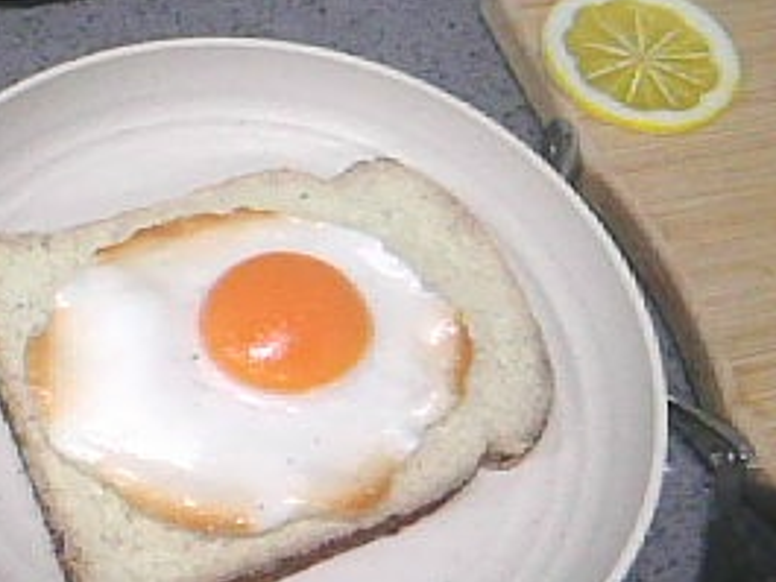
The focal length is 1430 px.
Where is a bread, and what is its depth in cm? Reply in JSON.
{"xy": [136, 568], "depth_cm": 31.4}
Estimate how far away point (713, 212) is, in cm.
39.7
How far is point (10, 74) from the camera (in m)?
0.421
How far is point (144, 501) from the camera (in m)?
0.320
